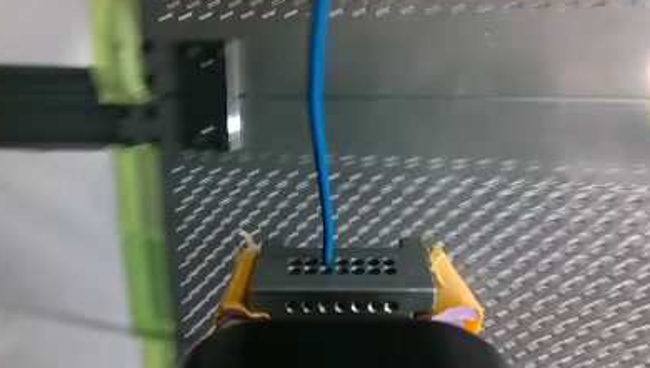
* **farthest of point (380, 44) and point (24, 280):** point (24, 280)
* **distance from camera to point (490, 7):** 39.6 centimetres
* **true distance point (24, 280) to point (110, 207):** 16.7 centimetres
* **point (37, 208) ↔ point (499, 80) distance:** 49.5 centimetres
